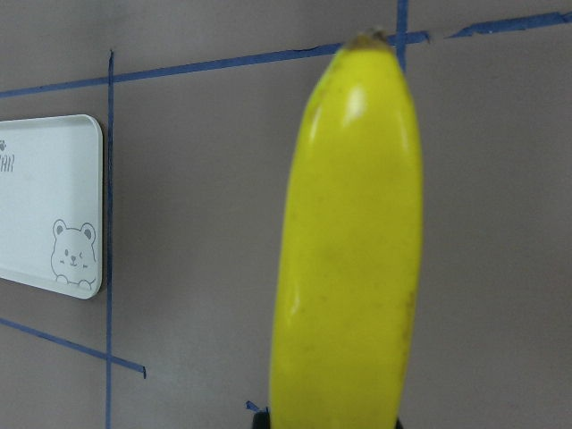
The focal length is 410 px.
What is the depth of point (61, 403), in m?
0.66
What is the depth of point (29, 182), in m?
0.68
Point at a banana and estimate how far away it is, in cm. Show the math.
Position in the image: (354, 259)
Opposite edges: (283, 225), (422, 241)
Size in pixels = √((422 - 283)² + (241 - 225)²) = 140 px
Real size ≈ 3.8 cm
Distance from the camera = focal length × real size / size in pixels = 410 × 3.8 / 140 = 11.1 cm
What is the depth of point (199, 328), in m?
0.51
